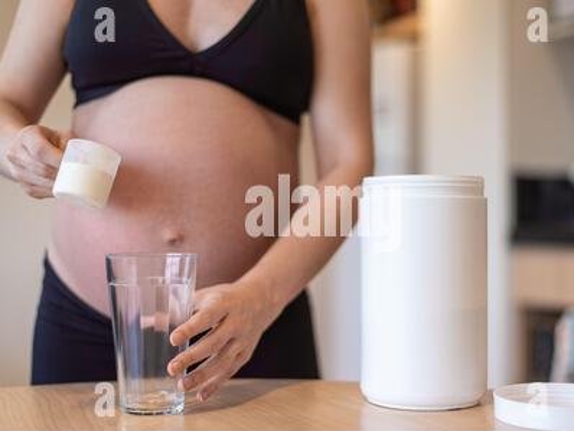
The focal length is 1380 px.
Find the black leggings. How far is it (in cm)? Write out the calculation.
Pixel: (93, 340)
Endpoints: (35, 338), (312, 346)
Apparent size = sqrt((312 - 35)^2 + (346 - 338)^2) = 277 px
Actual size: about 30.2 cm
Depth = focal length * actual size / apparent size = 1380 * 30.2 / 277 = 150.5 cm
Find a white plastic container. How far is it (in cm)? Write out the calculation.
Pixel: (423, 291)
Endpoints: (423, 176), (426, 407)
Apparent size = sqrt((426 - 423)^2 + (407 - 176)^2) = 231 px
Actual size: about 21.0 cm
Depth = focal length * actual size / apparent size = 1380 * 21.0 / 231 = 125.5 cm
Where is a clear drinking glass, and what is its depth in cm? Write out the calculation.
Pixel: (149, 326)
Endpoints: (146, 414), (152, 254)
Apparent size = sqrt((152 - 146)^2 + (414 - 254)^2) = 160 px
Actual size: about 14.6 cm
Depth = focal length * actual size / apparent size = 1380 * 14.6 / 160 = 125.9 cm
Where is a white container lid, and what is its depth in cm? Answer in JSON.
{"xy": [566, 407], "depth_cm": 118.3}
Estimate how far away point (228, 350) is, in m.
1.285
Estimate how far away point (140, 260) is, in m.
1.256
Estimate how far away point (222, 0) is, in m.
1.490
